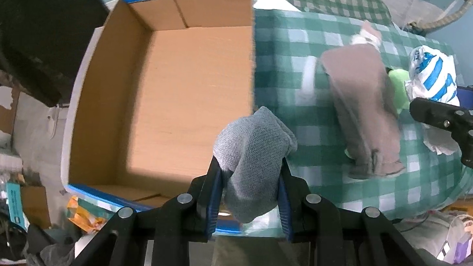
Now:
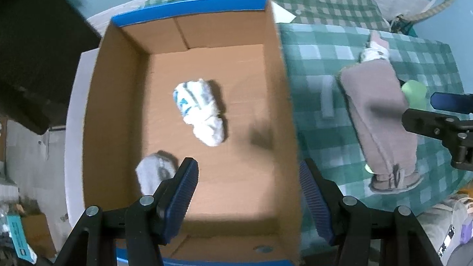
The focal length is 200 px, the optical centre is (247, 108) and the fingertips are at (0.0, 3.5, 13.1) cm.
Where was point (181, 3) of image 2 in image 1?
out of view
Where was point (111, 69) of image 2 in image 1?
[115, 40]
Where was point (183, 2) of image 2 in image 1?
out of view
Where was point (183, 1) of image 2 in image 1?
out of view
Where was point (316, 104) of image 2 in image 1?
[298, 83]
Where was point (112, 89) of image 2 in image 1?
[114, 57]
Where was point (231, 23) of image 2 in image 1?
[222, 4]
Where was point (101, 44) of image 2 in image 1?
[108, 18]
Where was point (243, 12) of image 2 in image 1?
out of view
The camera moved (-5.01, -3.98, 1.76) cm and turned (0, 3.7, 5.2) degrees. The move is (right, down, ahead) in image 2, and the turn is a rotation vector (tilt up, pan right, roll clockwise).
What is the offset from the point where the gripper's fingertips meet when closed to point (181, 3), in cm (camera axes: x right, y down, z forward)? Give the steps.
In image 1: out of view, so can't triangulate
Depth by eye ≈ 21.5 cm
Right of the camera ≈ -8.1 cm
Down from the camera ≈ -13.1 cm
From the fingertips = (right, down, depth) - fingertips = (-8.1, -13.1, 21.5) - (0.0, 3.5, 13.1) = (-8.1, -16.6, 8.4) cm
Between the fingers? no
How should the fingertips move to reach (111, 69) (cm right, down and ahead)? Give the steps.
In image 1: (115, 40)
Lens distortion: too large to triangulate
Depth by eye ≈ 22.9 cm
Right of the camera ≈ -19.0 cm
Down from the camera ≈ -5.4 cm
From the fingertips = (right, down, depth) - fingertips = (-19.0, -5.4, 22.9) - (0.0, 3.5, 13.1) = (-19.0, -8.9, 9.8) cm
Between the fingers? no
